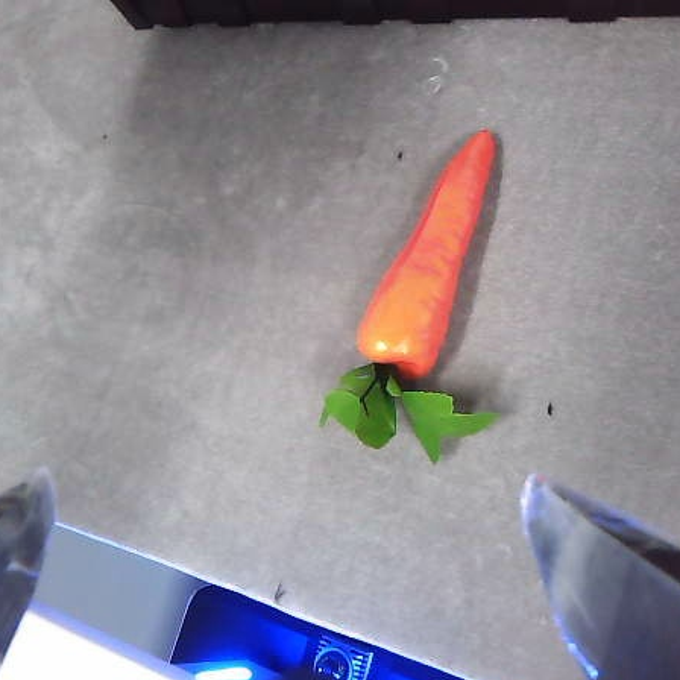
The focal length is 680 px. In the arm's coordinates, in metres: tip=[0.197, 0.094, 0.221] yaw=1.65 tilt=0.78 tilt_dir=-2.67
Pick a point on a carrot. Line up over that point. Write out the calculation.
Carrot: pixel (401, 333)
Where the gripper would land: (448, 561)
Error right in the picture ~ -0.009 m
Error up in the picture ~ 0.100 m
Picture right, in the arm's axes = (cos(yaw), sin(yaw)) = (cos(1.65), sin(1.65)) = (-0.079, 0.997)
Picture up, in the arm's axes = (-sin(yaw), cos(yaw)) = (-0.997, -0.079)
Move = error right * picture right + error up * picture up = -0.009 * (-0.079, 0.997) + 0.100 * (-0.997, -0.079) = (-0.099, -0.017) m
Goal = tip + move = (0.197, 0.094) + (-0.099, -0.017) = (0.098, 0.077) m
Length of the move = sqrt((-0.099)**2 + (-0.017)**2) = 0.100 m
Lined up already (within 0.02 m)? 0.100 >= 0.02, so no
